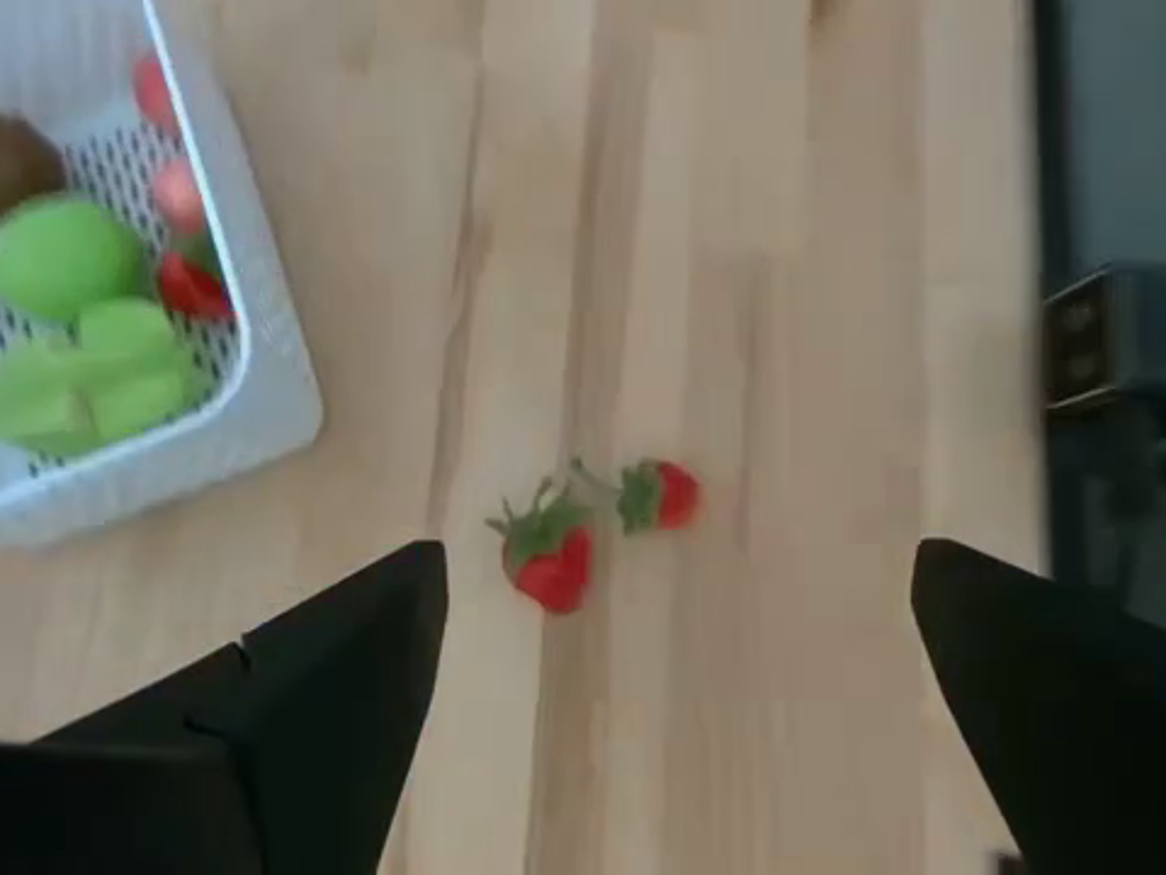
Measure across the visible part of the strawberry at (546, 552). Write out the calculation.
Physical size ≈ 3.1 cm
Endpoints: (509, 573), (586, 531)
Size in pixels = √((586 - 509)² + (573 - 531)²) = 88 px
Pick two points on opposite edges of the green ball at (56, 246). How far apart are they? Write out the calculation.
Physical size ≈ 4.2 cm
Endpoints: (37, 200), (82, 310)
Size in pixels = √((82 - 37)² + (310 - 200)²) = 119 px
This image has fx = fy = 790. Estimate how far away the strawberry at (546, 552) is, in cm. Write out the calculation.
Depth = focal length × physical size / size in pixels = 790 × 3.1 / 88 = 27.8 cm
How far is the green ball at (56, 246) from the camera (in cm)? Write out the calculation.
Depth = focal length × physical size / size in pixels = 790 × 4.2 / 119 = 27.9 cm
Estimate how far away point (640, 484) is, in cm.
29.6
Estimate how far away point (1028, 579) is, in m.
0.091
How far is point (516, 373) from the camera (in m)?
0.314
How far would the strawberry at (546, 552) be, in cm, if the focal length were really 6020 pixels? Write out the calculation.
Depth = focal length × physical size / size in pixels = 6020 × 3.1 / 88 = 212.1 cm
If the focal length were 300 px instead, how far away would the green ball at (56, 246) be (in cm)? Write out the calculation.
Depth = focal length × physical size / size in pixels = 300 × 4.2 / 119 = 10.6 cm
